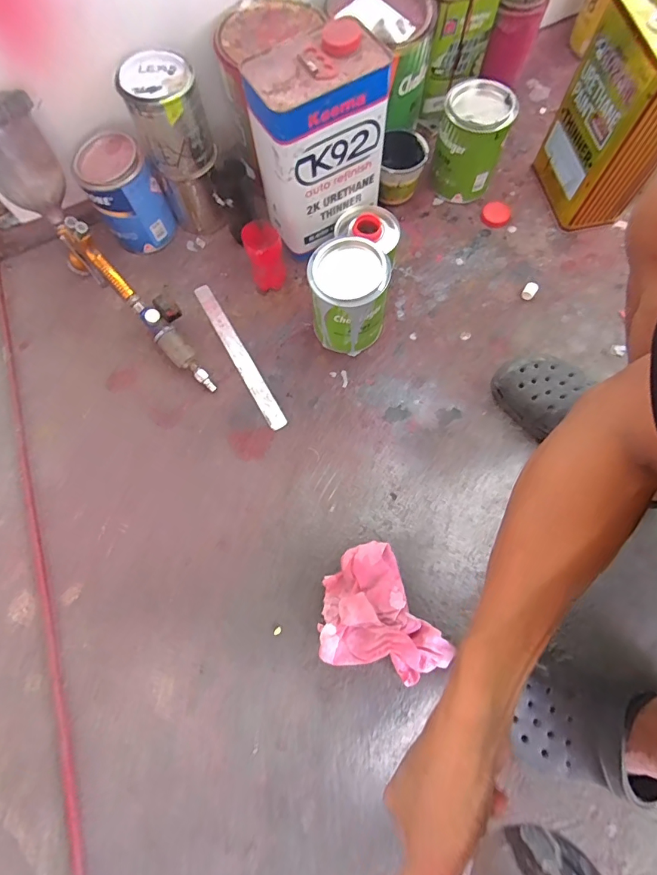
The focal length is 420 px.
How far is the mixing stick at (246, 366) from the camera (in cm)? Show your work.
Endpoints: (200, 286), (281, 429)
Real size ≈ 25.9 cm
Size in pixels = √((281 − 200)² + (429 − 286)²) = 164 px
Distance from the camera = focal length × real size / size in pixels = 420 × 25.9 / 164 = 66.3 cm
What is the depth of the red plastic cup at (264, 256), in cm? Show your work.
Endpoints: (255, 221), (277, 290)
Real size ≈ 11.5 cm
Size in pixels = √((277 − 255)² + (290 − 221)²) = 72 px
Distance from the camera = focal length × real size / size in pixels = 420 × 11.5 / 72 = 67.1 cm
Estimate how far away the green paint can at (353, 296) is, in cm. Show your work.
Endpoints: (350, 237), (350, 356)
Real size ≈ 17.3 cm
Size in pixels = 356 − 237 = 119 px
Distance from the camera = focal length × real size / size in pixels = 420 × 17.3 / 119 = 61.1 cm
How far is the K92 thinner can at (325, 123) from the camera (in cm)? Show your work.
Endpoints: (293, 38), (327, 239)
Real size ≈ 28.6 cm
Size in pixels = √((327 − 293)² + (239 − 38)²) = 204 px
Distance from the camera = focal length × real size / size in pixels = 420 × 28.6 / 204 = 58.9 cm
